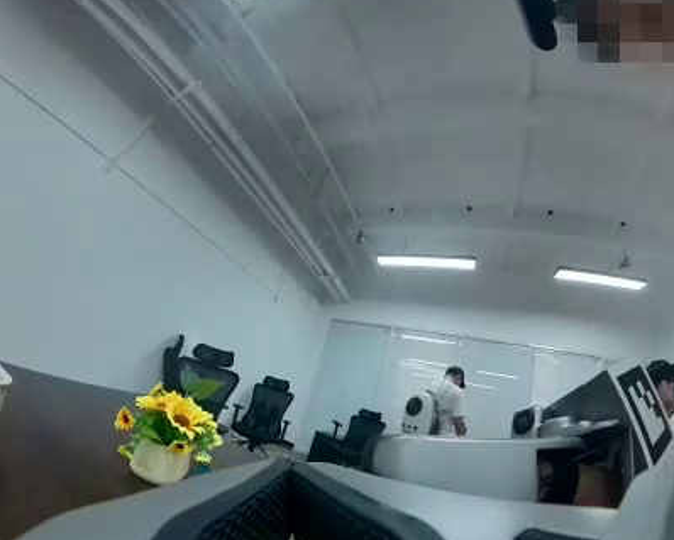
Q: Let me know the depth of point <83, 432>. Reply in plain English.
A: The camera is separated from point <83, 432> by 0.31 m.
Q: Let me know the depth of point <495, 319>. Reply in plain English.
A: The camera is separated from point <495, 319> by 3.59 m.
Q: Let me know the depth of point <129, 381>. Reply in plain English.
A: The camera is separated from point <129, 381> by 1.50 m.
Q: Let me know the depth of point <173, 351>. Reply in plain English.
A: The camera is separated from point <173, 351> by 1.81 m.
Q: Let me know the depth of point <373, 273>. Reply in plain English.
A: The camera is separated from point <373, 273> by 4.64 m.
